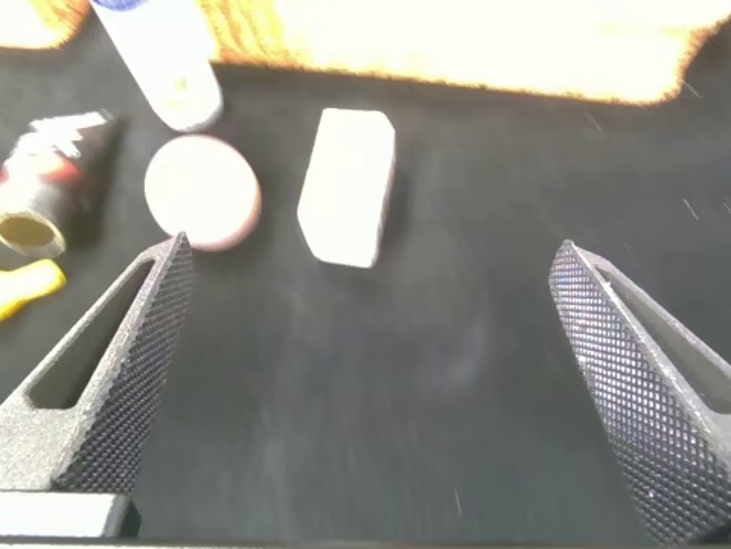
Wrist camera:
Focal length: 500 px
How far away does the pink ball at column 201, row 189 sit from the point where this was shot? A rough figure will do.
About 29 cm from the camera.
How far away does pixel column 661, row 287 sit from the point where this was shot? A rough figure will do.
About 29 cm from the camera.
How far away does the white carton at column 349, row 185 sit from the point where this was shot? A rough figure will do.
About 29 cm from the camera.
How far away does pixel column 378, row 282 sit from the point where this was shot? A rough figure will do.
About 30 cm from the camera.
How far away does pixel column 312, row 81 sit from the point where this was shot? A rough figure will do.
About 37 cm from the camera.
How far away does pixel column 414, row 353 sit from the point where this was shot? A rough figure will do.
About 28 cm from the camera.
